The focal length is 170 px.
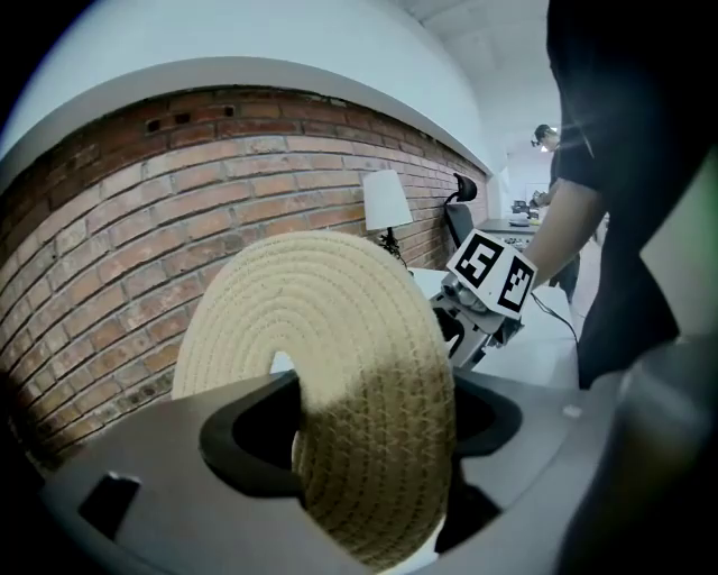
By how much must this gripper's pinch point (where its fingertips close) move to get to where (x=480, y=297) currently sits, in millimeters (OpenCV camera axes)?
(115, -43, 45)

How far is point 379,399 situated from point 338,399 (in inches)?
0.77

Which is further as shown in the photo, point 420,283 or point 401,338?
point 420,283

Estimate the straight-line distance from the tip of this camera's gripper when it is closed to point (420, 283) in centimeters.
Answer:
51.6

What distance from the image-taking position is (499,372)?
9.06 inches

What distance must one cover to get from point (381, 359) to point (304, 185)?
1.681 feet

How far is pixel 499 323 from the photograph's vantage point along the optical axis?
0.15m

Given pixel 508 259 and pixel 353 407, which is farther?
pixel 508 259

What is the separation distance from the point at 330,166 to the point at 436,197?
0.77 metres

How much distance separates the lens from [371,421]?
0.221 ft

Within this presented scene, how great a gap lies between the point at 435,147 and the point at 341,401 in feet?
4.51

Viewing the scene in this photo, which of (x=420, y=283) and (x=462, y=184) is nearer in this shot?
(x=420, y=283)

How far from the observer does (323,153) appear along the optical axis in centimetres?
44.5

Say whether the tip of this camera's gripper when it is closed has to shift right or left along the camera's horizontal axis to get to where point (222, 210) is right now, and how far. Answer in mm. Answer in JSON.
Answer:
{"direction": "left", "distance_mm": 331}

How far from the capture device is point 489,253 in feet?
0.50

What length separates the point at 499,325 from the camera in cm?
14.9

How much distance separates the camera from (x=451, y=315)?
215mm

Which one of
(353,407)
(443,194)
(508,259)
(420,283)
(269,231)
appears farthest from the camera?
(443,194)

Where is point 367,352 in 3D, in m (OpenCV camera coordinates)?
(0.003, 0.030, 0.074)

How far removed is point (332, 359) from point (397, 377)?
0.03 meters

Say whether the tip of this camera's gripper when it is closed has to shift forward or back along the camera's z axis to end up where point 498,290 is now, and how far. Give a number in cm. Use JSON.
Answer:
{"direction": "forward", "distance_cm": 2.8}

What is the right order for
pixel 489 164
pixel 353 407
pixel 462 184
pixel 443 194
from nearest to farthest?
pixel 353 407
pixel 462 184
pixel 443 194
pixel 489 164

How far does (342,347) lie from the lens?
76 millimetres

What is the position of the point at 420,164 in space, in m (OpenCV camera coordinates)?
(0.323, -0.674, 0.787)

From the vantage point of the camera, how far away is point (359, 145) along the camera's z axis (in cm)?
52.4

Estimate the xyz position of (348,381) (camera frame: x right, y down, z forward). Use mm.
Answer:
(-6, 44, 73)
